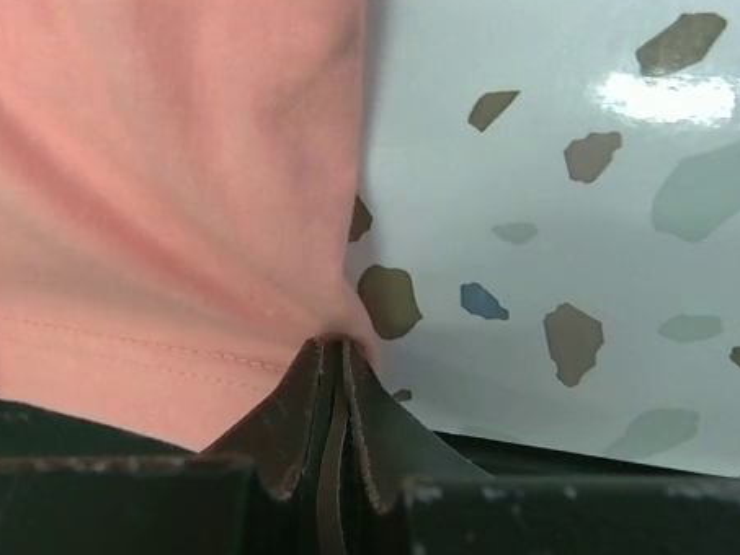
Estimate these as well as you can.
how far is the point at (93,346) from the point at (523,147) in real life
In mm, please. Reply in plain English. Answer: distance from the point at (523,147) to the point at (93,346) is roughly 113 millimetres
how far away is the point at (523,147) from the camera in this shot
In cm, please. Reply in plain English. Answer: The point at (523,147) sits 12.2 centimetres from the camera.
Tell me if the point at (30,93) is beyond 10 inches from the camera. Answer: no
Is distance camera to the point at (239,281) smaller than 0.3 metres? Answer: yes
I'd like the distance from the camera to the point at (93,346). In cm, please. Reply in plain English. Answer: In this image, the depth of the point at (93,346) is roughly 15.8 centimetres.
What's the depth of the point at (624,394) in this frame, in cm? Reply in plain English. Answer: Relative to the camera, the point at (624,394) sits at a depth of 14.4 centimetres.
